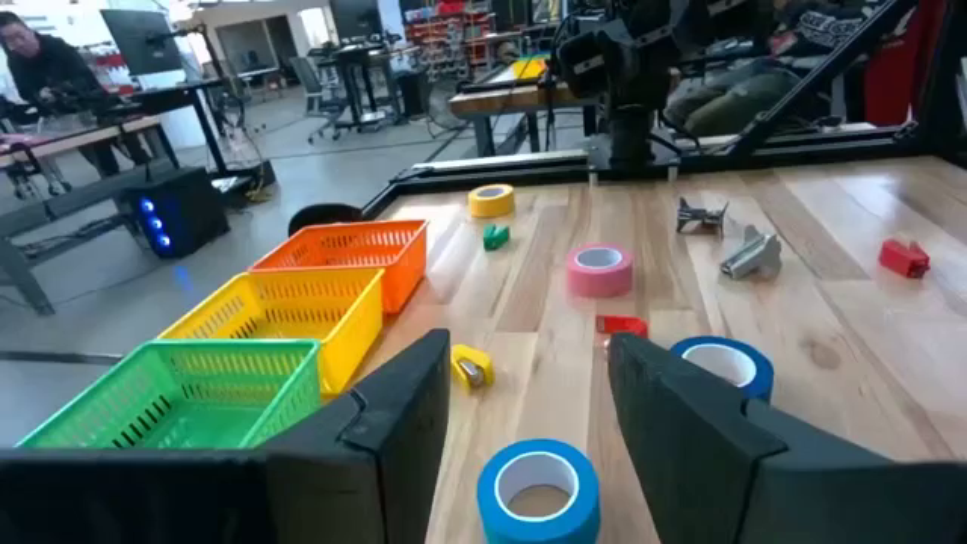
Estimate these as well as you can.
Question: Width across the pink roll at (599,263), please. Report lengths in cm.
Answer: 5.6

Question: Compute the depth of the green basket at (197,393) in camera coordinates. Report lengths in cm.
Answer: 37.2

Question: Which of these two is further from the camera: the blue roll at (532,463), the orange basket at (381,244)?
Answer: orange basket

